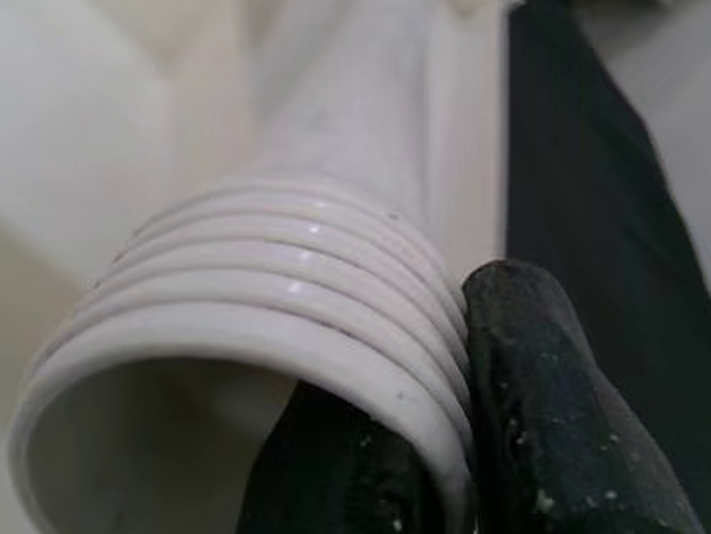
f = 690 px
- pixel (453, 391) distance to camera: 6.8 cm
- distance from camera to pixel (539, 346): 6.8 cm
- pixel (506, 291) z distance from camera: 7.7 cm
